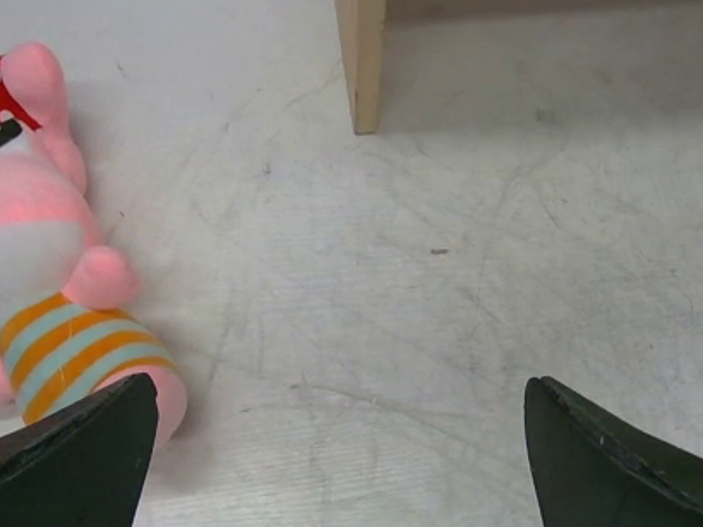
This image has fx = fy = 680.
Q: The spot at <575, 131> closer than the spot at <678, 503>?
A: no
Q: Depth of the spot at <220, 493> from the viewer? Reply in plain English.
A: From the lens, the spot at <220, 493> is about 35.8 cm away.
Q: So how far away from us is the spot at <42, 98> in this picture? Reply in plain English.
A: The distance between the lens and the spot at <42, 98> is 39.2 cm.
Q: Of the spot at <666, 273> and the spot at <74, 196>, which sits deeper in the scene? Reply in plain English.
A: Depth comparison of the spot at <666, 273> and the spot at <74, 196>: the farther is the spot at <666, 273>.
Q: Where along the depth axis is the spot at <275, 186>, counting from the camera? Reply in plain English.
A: The picture puts the spot at <275, 186> at a depth of 44.1 cm.
